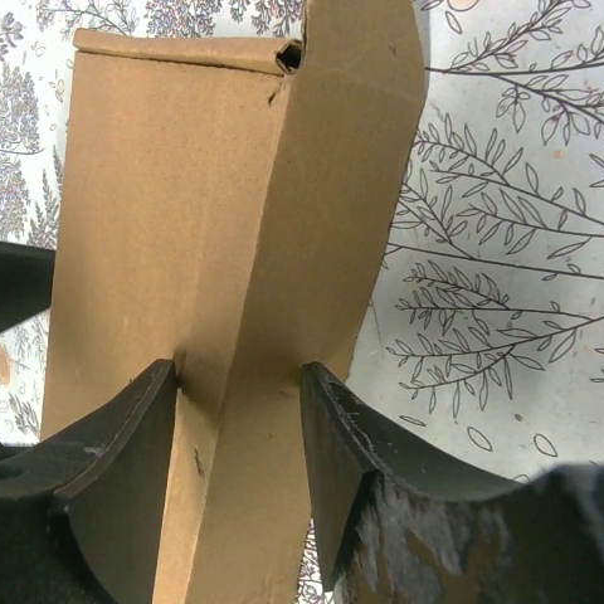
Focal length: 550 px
fingertips to the cardboard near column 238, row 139 under 3 centimeters? Reply YES or NO. Answer: NO
